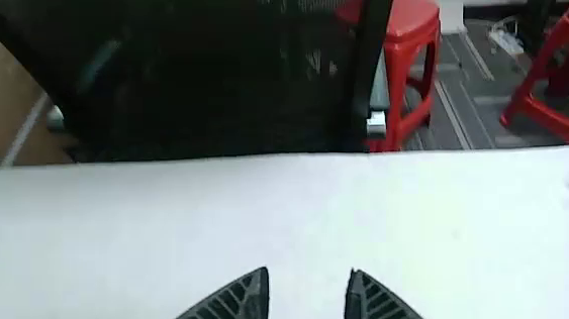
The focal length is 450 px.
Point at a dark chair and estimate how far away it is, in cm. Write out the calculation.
Position in the image: (218, 59)
Endpoints: (22, 65), (376, 65)
Size in pixels = 376 − 22 = 354 px
True size ≈ 44.2 cm
Depth = focal length × true size ÷ size in pixels = 450 × 44.2 ÷ 354 = 56.2 cm
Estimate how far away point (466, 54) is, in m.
2.046
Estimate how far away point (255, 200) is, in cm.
43.0
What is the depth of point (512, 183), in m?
0.438
